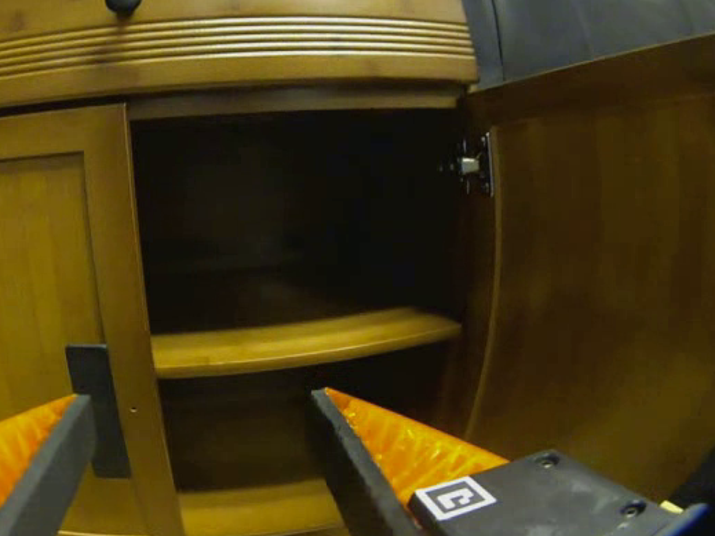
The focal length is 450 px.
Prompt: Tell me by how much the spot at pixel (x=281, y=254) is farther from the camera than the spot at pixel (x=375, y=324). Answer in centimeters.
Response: 28.1

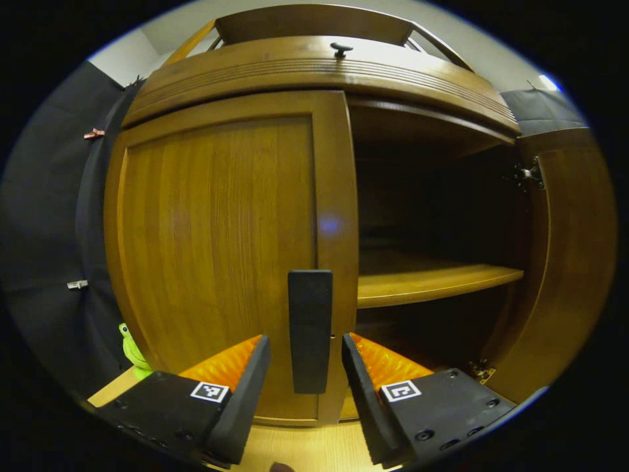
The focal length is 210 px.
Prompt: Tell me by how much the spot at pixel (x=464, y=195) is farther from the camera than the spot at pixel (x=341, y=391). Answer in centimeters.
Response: 14.6

